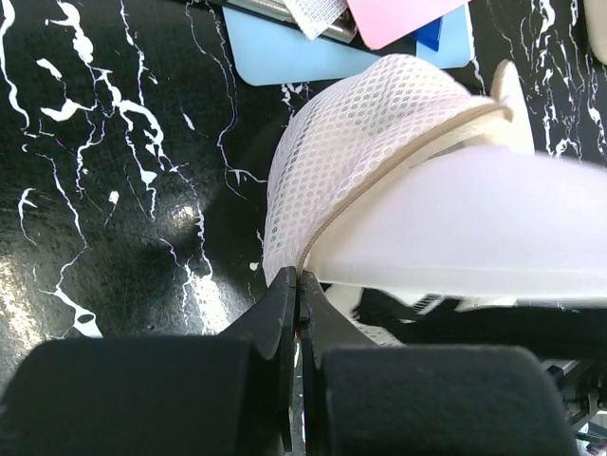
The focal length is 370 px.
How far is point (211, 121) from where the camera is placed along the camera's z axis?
8.62 inches

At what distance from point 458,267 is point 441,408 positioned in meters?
0.103

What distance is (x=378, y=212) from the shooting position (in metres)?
0.145

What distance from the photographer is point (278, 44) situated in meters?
0.233

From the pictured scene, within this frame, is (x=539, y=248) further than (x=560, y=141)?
No

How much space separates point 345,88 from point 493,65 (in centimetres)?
22.6

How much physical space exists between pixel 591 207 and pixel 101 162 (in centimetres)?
21.4

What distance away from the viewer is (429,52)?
0.296m

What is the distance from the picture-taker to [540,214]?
12.3 cm

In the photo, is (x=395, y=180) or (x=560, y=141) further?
(x=560, y=141)

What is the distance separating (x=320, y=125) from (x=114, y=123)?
0.110 meters

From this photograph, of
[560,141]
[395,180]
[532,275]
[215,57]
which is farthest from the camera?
[560,141]

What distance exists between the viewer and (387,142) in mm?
156

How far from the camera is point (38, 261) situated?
182mm

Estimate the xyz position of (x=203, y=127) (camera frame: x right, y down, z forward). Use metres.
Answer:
(-0.060, -0.061, 0.217)

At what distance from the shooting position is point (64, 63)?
0.183 m

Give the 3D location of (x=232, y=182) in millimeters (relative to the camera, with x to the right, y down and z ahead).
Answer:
(-44, -30, 227)

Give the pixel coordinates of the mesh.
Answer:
(370, 124)
